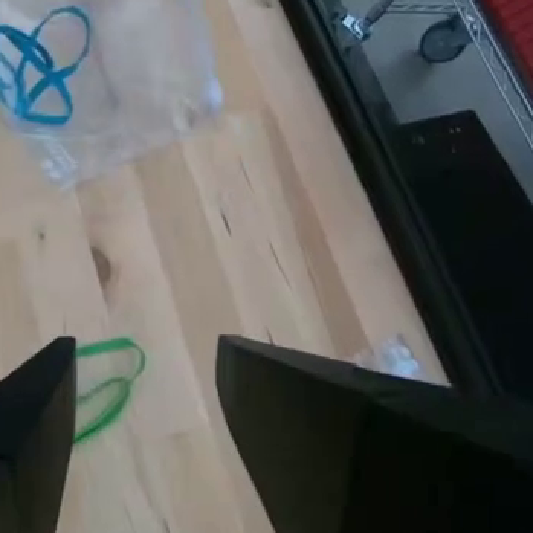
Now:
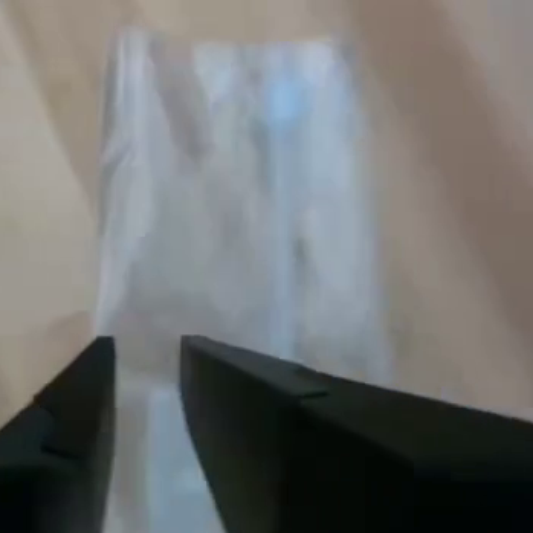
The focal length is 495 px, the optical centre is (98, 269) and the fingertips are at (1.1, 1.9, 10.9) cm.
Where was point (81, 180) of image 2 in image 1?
[195, 360]
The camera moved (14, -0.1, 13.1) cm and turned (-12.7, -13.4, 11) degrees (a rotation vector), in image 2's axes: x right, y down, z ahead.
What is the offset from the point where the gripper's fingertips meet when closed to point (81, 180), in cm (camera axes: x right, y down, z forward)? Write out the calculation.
In image 1: (195, 360)
Lens distortion: small
Corrected for the turn = (195, 360) rotated by (12.7, 13.4, -11) degrees = (327, 219)
Disparity in x = 327 - 81 = 246 px
Pixels from centre = 327 - 98 = 229 px
Depth = (focal length * move right - pixels from centre * move ahead) / disparity = (495 * 14 - 229 * 13.1) / 246 = (6930 - 2999.9) / 246 = 3930.1 / 246 = 16.0 cm
Right of the camera = (x - centre x) * depth / focal length = (81 - 98) * 16.0 / 495 = -0.5 cm
Down from the camera = (y - centre y) * depth / focal length = (180 - 269) * 16.0 / 495 = -2.9 cm
Offset = (right, down, depth) - fingertips = (-0.5, -2.9, 16.0) - (1.1, 1.9, 10.9) = (-1.6, -4.8, 5.1) cm
Is that point where the fingertips would close? no
